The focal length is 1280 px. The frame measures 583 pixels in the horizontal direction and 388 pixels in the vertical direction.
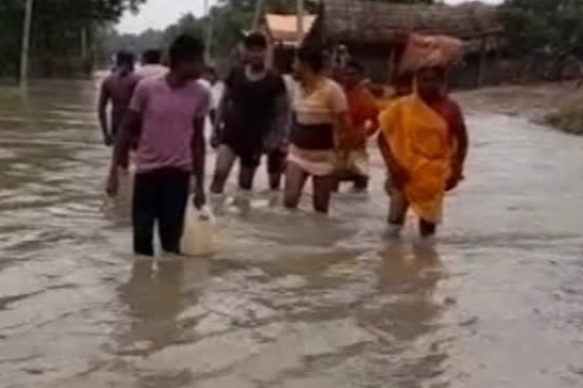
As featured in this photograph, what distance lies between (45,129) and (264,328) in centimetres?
1553

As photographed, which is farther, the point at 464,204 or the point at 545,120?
the point at 545,120

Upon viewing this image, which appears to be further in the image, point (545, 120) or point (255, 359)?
point (545, 120)

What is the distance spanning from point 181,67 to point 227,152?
3.99m

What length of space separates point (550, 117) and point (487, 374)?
67.3ft

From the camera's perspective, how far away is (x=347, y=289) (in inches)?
296

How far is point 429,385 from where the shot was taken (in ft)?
17.9

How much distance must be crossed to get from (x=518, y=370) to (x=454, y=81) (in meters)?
34.5

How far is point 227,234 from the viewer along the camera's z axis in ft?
31.4

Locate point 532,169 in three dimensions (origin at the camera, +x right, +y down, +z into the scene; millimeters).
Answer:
(3030, -309, 16212)

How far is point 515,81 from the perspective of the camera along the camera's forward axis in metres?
40.2

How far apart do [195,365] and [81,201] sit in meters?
5.93

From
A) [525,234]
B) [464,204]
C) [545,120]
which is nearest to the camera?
[525,234]

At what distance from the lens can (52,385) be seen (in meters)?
5.25

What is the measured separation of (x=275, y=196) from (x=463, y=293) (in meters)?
4.50

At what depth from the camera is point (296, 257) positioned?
863 cm

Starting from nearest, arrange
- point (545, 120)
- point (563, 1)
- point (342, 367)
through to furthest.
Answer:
point (342, 367) → point (545, 120) → point (563, 1)

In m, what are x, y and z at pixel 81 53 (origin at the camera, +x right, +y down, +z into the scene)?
(-11.65, -7.79, 71.41)

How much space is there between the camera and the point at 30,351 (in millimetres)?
5804

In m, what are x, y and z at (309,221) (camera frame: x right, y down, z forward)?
(0.15, 0.23, 10.40)

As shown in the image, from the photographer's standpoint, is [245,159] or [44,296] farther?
[245,159]

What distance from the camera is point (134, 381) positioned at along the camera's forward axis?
535 centimetres

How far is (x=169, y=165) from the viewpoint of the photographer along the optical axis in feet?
25.6
